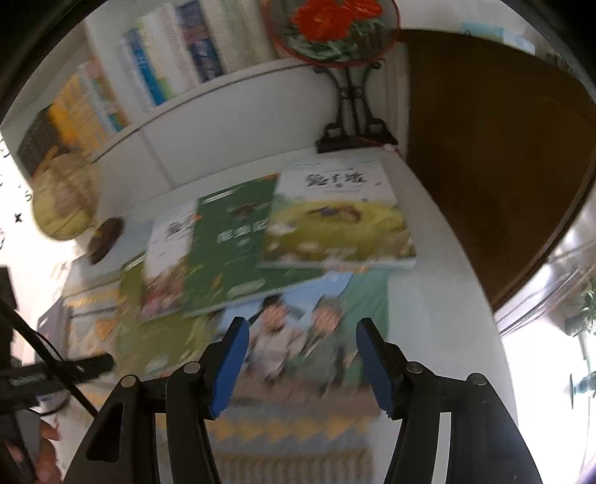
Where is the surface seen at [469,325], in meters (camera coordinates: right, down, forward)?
(0.161, 0.060, 0.170)

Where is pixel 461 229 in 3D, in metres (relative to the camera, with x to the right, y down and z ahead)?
(0.233, -0.049, 0.271)

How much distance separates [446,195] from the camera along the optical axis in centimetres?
29.6

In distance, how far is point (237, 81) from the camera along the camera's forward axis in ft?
0.942

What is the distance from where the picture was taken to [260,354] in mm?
194

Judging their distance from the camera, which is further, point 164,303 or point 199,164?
point 199,164

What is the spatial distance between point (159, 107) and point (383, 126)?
0.418 meters

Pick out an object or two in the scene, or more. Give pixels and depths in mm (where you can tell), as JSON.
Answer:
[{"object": "fan ornament", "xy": [331, 33]}, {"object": "globe", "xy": [63, 201]}, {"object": "olive book", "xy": [141, 335], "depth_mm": 233}, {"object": "white book", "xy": [170, 260], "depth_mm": 289}, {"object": "green book", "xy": [238, 249], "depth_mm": 262}, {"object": "patterned mat", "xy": [291, 427], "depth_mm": 158}]

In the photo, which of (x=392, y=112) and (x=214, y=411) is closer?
(x=214, y=411)

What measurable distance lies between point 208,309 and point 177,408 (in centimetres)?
18.4

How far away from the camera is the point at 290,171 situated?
0.340 meters

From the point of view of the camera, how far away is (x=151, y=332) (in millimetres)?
233

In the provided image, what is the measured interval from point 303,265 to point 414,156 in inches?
13.73

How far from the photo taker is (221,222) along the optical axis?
301 mm

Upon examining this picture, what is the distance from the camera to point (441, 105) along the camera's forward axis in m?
0.224

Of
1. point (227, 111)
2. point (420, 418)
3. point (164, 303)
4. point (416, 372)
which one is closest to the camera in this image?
point (420, 418)

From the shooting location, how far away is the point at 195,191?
398 mm

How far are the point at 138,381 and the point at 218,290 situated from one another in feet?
0.572
